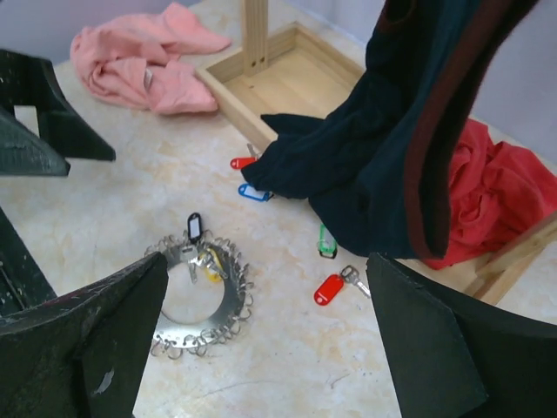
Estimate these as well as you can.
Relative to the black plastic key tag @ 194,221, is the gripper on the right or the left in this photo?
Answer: right
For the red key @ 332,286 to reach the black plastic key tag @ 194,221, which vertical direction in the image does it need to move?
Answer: up
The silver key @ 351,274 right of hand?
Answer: Yes
